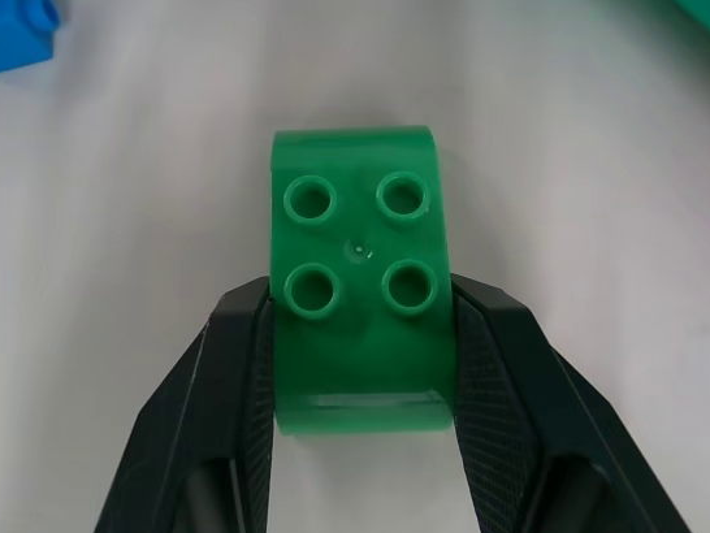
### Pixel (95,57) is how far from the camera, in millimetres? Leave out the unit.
124

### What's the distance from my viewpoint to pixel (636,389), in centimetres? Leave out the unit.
11

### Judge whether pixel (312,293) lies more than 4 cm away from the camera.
yes

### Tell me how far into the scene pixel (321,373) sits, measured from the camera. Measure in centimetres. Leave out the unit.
8

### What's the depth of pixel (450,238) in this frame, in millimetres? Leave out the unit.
112

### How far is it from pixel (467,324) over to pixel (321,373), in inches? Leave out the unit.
1

